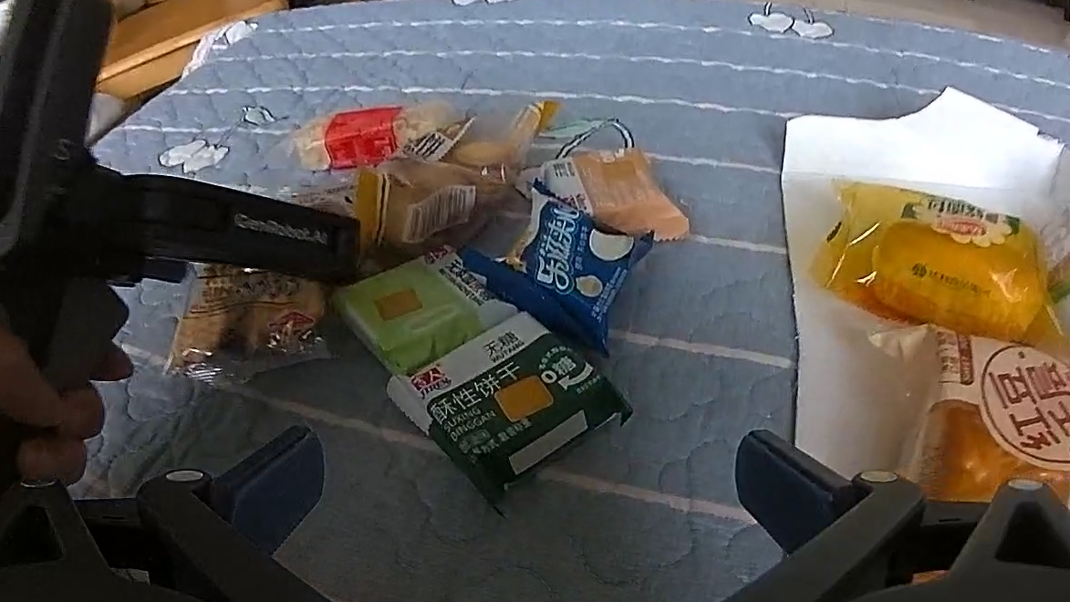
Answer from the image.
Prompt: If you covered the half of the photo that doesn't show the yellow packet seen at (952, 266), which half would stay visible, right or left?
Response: right

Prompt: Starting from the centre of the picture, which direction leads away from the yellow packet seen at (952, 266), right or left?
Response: left

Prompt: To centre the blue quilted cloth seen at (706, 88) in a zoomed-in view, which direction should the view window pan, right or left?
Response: right

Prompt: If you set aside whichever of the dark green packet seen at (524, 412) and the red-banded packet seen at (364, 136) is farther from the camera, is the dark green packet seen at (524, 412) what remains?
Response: yes

